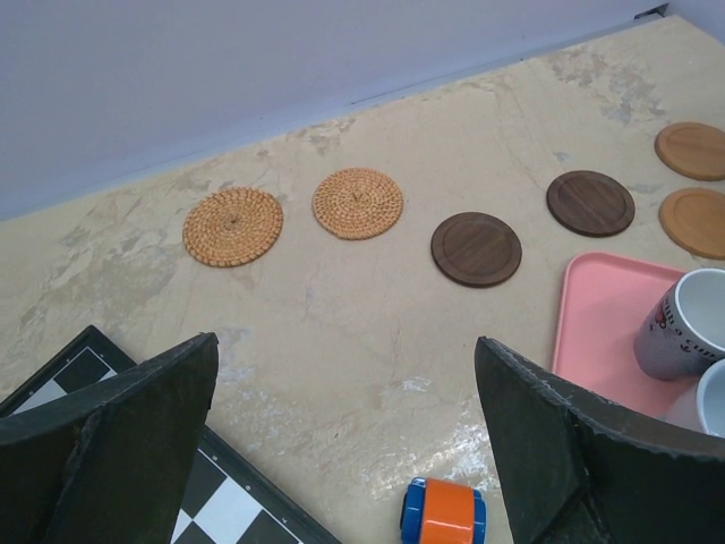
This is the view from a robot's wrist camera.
[request] If this photo were printed as a transparency, would the dark brown coaster @ [474, 246] appear on the right or left when viewed face-down? Format: JSON
[reply] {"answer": "left"}
[request] Which vertical rule-of-thirds line is the dark brown coaster @ [474, 246] nearer to: left or right? Format: JSON
[reply] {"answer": "right"}
